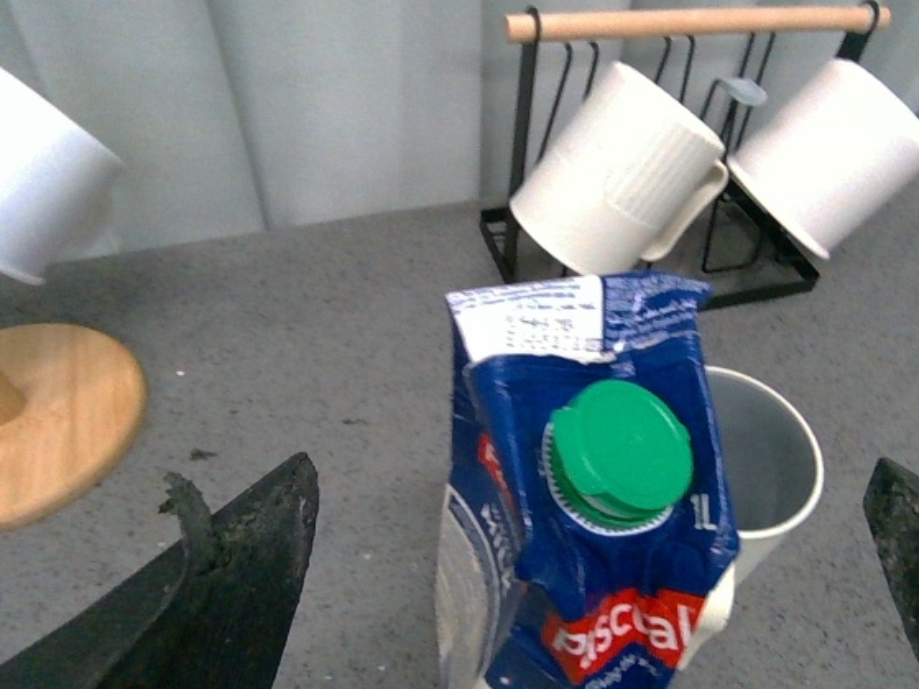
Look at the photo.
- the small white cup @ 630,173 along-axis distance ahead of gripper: 0.260 metres
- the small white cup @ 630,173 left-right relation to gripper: right
